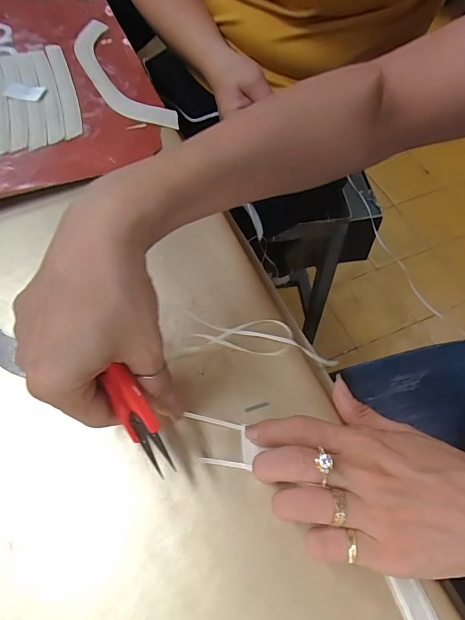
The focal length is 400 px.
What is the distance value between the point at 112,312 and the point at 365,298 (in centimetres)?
106.5

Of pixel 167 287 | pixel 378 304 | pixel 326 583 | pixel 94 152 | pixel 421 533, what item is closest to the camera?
pixel 421 533

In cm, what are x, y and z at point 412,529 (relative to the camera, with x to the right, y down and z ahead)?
(9.0, 11.0, 20.0)

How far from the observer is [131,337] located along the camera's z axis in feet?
0.65

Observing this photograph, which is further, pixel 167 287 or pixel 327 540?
pixel 167 287

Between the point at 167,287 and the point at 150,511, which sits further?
the point at 167,287

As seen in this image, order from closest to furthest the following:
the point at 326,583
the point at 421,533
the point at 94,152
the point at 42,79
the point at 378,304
the point at 421,533 → the point at 326,583 → the point at 94,152 → the point at 42,79 → the point at 378,304

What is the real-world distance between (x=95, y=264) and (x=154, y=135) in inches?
10.91

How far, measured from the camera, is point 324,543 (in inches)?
7.93

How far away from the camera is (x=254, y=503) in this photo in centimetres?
24.2

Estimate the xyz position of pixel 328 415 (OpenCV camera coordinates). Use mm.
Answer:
(63, 69, 263)

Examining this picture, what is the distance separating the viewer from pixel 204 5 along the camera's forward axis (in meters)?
0.50

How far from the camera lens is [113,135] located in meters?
0.41

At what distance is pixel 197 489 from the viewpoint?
24.6 cm

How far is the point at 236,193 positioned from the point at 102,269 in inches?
3.60

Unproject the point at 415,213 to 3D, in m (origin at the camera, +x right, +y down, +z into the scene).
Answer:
(0.596, -0.316, 1.303)

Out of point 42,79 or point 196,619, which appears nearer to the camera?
point 196,619

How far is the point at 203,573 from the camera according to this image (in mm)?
225

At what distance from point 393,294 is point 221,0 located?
2.965 feet

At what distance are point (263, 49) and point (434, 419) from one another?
1.468ft

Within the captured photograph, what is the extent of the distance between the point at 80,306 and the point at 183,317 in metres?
0.13

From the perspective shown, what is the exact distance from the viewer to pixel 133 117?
0.42 meters

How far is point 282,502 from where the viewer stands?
8.35 inches
